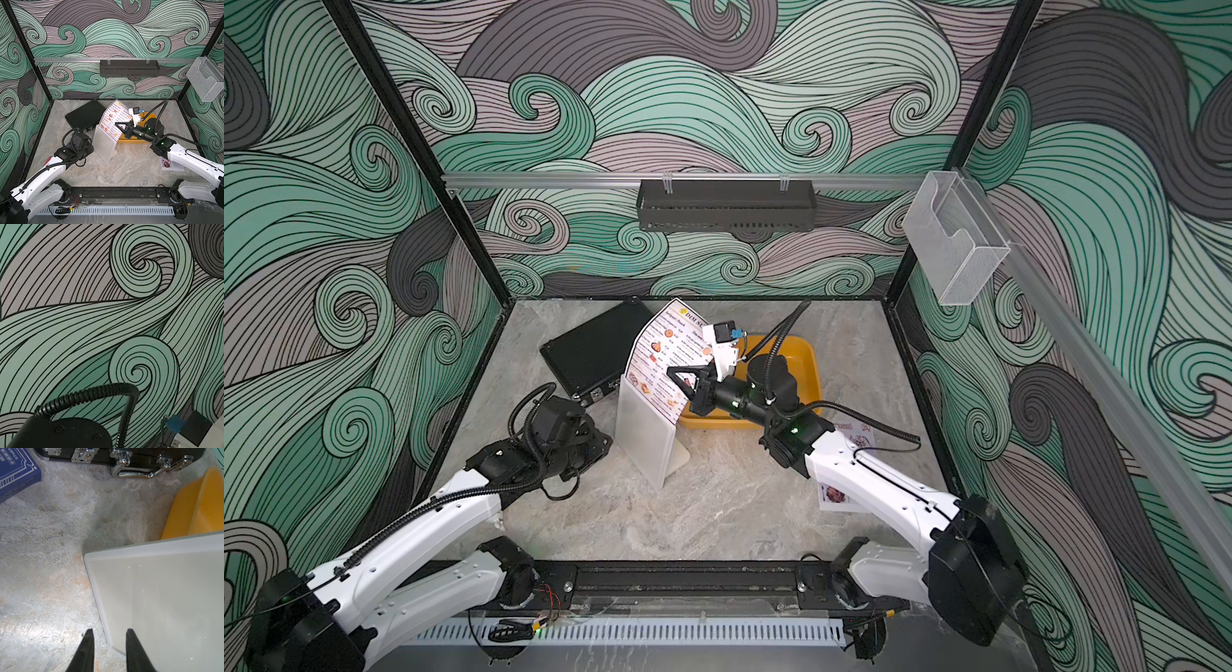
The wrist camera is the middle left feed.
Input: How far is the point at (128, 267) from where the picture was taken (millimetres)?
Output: Somewhere near 641 millimetres.
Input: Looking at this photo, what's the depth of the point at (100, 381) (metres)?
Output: 0.67 metres.
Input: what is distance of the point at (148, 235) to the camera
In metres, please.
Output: Depth: 0.64 metres.
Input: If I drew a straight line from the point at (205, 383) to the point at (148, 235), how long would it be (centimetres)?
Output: ~33 centimetres
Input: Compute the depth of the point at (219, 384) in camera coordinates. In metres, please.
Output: Maybe 0.70 metres.
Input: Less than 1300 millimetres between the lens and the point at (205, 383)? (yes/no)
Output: yes
